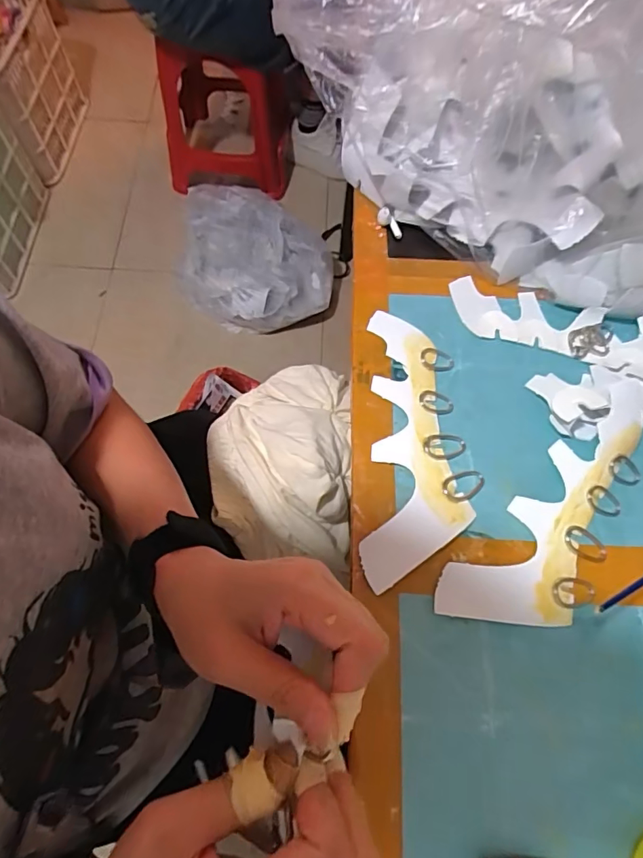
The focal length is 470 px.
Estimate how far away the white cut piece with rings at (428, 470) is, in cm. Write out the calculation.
Opposite edges: (391, 314), (380, 595)
True size ≈ 22.3 cm
Size in pixels = √((391 − 380)² + (595 − 314)²) = 281 px
Distance = focal length × true size ÷ size in pixels = 470 × 22.3 ÷ 281 = 37.3 cm
